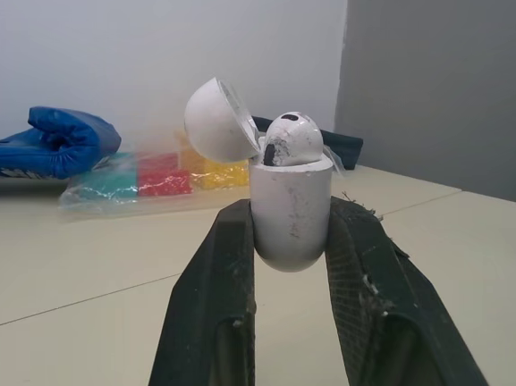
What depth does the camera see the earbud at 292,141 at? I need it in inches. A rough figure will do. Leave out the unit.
3
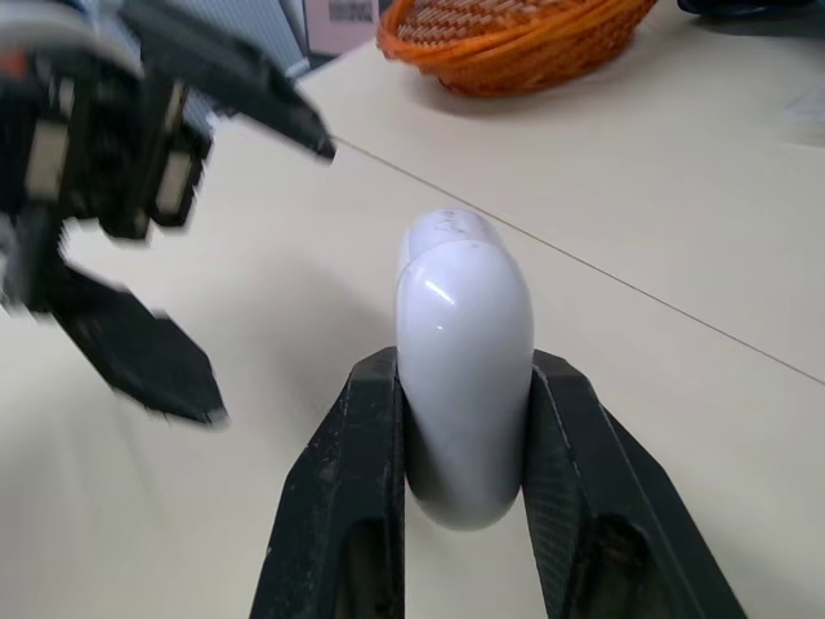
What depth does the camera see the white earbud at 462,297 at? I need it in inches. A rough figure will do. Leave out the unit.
3
